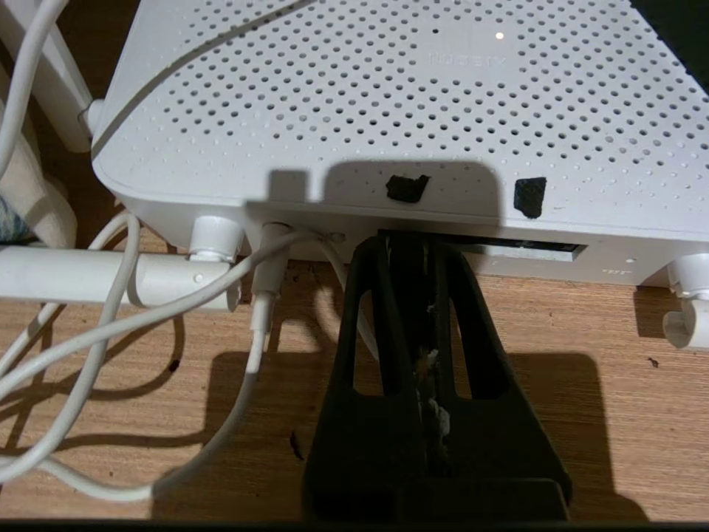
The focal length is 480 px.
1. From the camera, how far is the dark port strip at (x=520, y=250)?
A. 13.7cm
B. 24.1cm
A
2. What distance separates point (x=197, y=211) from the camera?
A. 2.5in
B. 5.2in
B
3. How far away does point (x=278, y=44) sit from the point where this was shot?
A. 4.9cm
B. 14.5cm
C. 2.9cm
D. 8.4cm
B
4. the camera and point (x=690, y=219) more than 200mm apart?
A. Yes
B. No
B
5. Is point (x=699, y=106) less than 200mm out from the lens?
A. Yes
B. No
A
